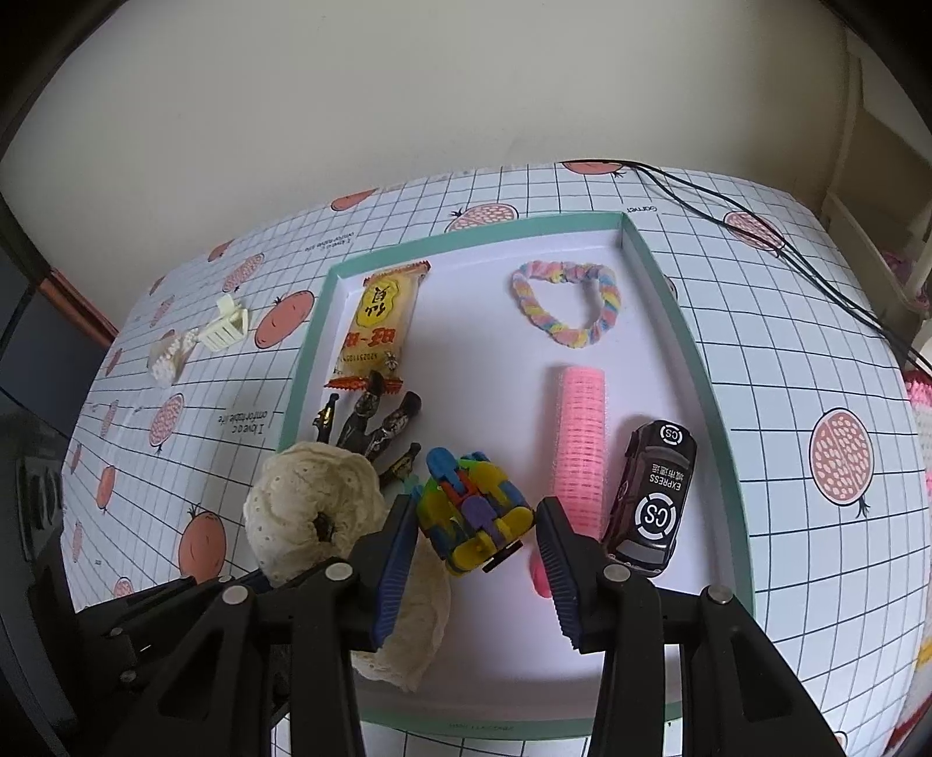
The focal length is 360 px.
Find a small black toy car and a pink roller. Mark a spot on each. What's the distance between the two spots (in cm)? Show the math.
Small black toy car: at (645, 516), depth ≈ 12.6 cm
Pink roller: at (581, 430), depth ≈ 15.4 cm
Offset across the image ≈ 3.9 cm
Depth offset = 15.4 - 12.6 = 2.8 cm
Straight-line distance = √(offset across the image² + depth offset²) = √(3.9² + 2.8²) = 4.8 cm
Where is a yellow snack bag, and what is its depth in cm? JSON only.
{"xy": [380, 324], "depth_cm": 21.1}
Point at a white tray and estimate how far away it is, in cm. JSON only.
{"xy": [502, 676], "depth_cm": 13.2}
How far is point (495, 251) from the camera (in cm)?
24.7
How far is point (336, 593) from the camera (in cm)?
7.0
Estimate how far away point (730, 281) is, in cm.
20.1
